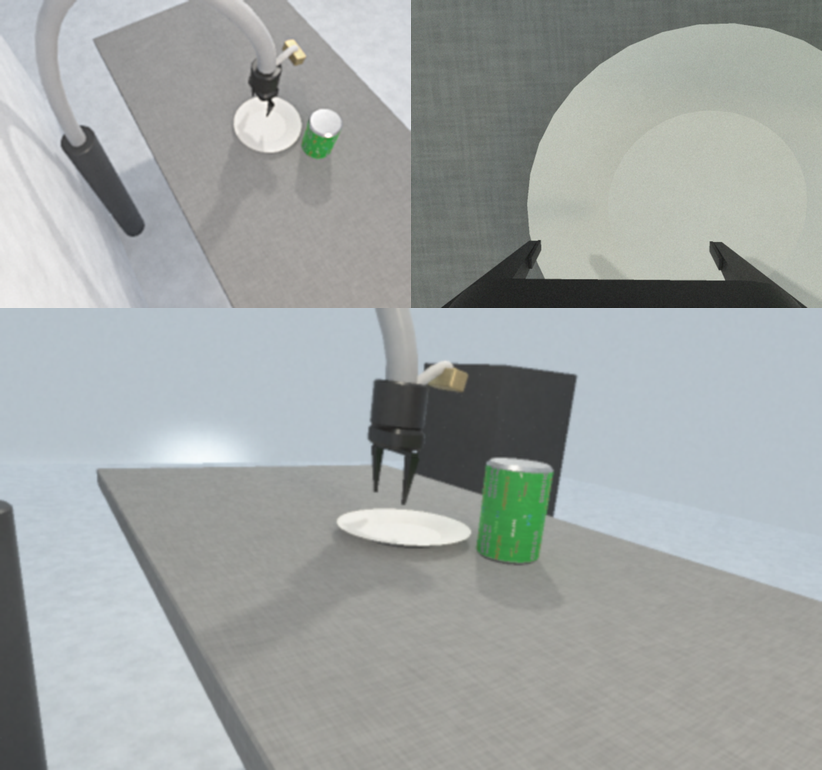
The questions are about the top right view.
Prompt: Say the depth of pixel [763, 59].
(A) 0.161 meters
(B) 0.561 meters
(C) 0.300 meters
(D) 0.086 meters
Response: A

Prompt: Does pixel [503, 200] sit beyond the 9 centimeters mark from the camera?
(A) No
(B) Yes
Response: B

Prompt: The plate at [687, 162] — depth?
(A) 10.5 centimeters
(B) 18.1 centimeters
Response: B

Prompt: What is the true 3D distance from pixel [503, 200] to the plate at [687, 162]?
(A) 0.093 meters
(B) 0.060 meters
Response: A

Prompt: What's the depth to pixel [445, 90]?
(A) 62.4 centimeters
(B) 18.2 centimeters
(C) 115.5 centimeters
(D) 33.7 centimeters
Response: B

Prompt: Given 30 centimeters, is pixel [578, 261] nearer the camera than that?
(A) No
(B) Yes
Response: B

